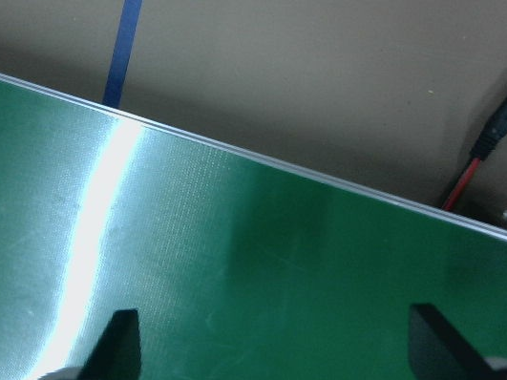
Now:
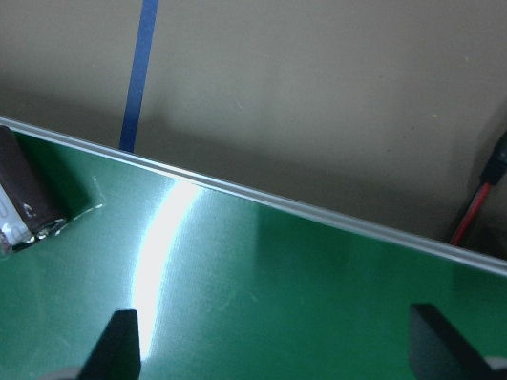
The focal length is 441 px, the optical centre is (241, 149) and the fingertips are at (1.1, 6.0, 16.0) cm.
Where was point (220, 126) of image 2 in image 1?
[211, 91]
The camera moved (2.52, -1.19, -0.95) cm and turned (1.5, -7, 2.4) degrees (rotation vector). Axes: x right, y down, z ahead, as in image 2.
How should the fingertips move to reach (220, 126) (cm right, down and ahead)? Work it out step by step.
Same point in image 1: (211, 91)
Lens distortion: small
Corrected for the turn = (211, 91) rotated by (-1.5, 7, -2.4) degrees = (263, 103)
Disparity in x = 263 - 220 = 43 px
Pixels from centre = 263 - 241 = 22 px
Depth = (focal length * move right - pixels from centre * move ahead) / disparity = (441 * 2.52 - 22 * (-0.95)) / 43 = (1111.32 - (-20.9)) / 43 = 1132.22 / 43 = 26.3 cm
Right of the camera = (x - centre x) * depth / focal length = (220 - 241) * 26.3 / 441 = -1.3 cm
Down from the camera = (y - centre y) * depth / focal length = (126 - 149) * 26.3 / 441 = -1.4 cm
From the fingertips = (right, down, depth) - fingertips = (-1.3, -1.4, 26.3) - (1.1, 6.0, 16.0) = (-2.4, -7.4, 10.3) cm
Would the fingertips close on that exact spot? no
